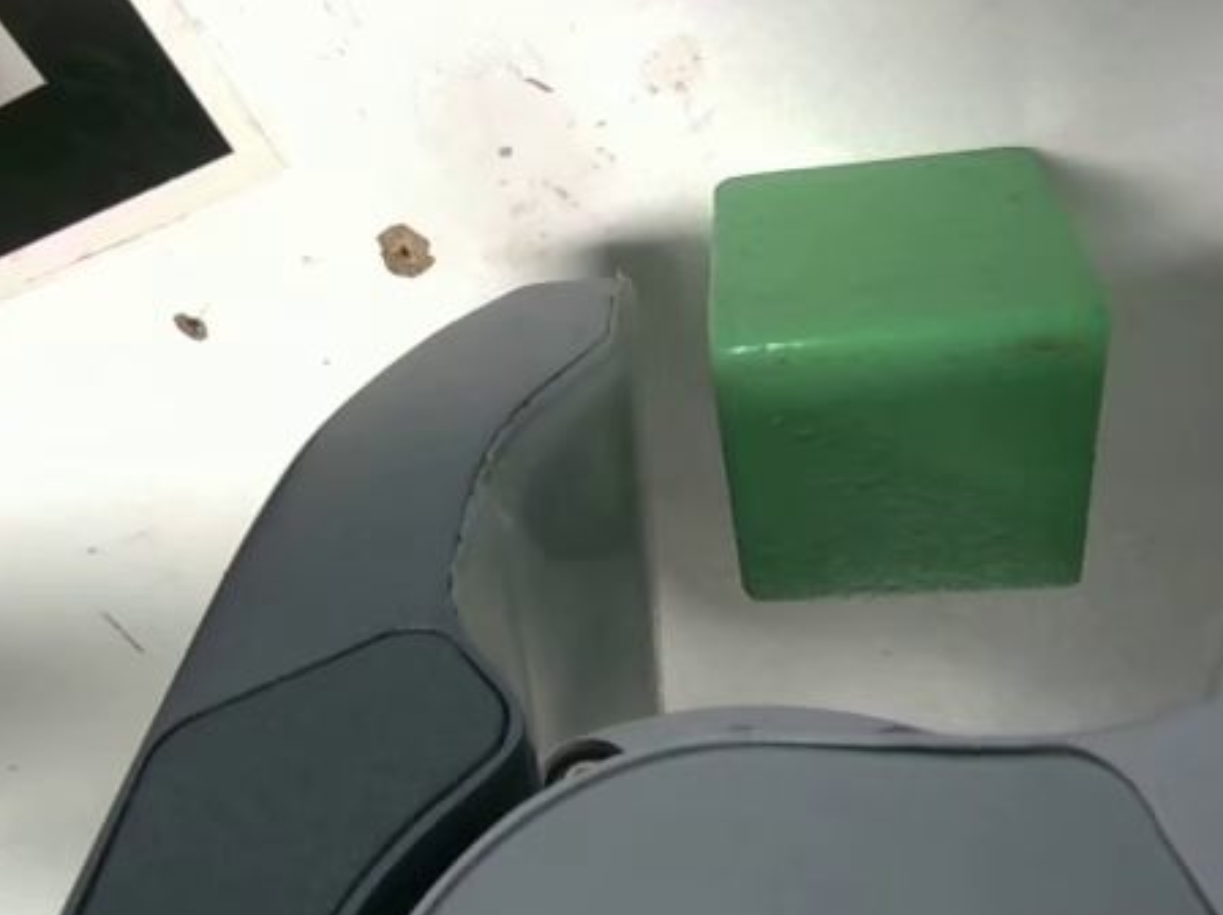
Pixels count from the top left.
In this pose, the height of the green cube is 4.7 cm.
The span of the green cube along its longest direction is 5.4 cm.
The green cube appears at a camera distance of 10.5 cm.
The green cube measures 3.8 cm across.
